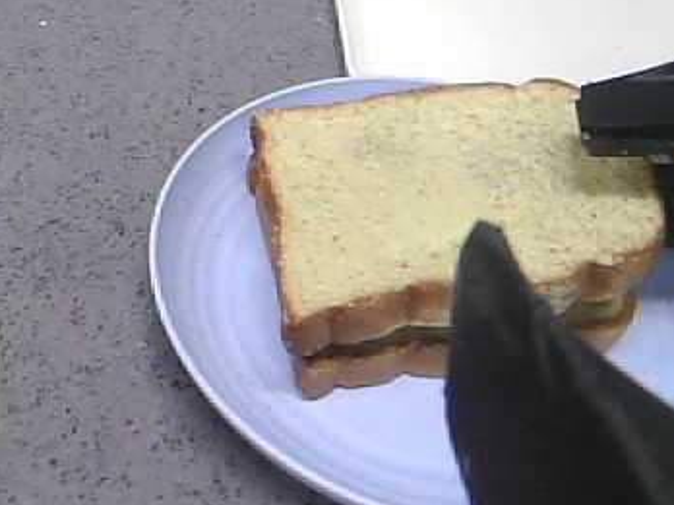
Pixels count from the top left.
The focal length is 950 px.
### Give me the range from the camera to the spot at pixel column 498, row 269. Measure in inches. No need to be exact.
4 inches

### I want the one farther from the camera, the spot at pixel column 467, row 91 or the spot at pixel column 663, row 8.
The spot at pixel column 663, row 8

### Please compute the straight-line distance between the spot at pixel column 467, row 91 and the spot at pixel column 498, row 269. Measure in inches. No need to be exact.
12 inches

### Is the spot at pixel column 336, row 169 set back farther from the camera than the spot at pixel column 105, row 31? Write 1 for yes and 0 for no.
0

